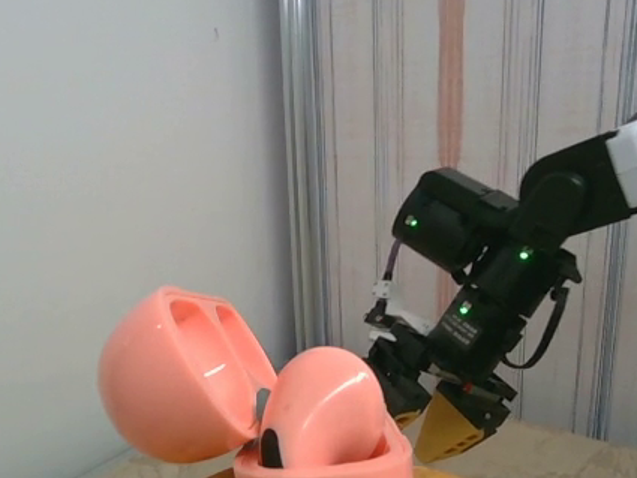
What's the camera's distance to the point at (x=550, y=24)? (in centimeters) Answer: around 73.0 centimeters
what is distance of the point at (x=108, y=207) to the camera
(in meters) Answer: around 0.767 meters
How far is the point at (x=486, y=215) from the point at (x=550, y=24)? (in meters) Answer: around 0.423 meters
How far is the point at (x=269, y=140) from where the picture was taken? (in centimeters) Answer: around 99.6 centimeters
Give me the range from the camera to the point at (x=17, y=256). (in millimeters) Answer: around 677 millimeters
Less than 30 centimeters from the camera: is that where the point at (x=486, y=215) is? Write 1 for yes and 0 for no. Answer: 0
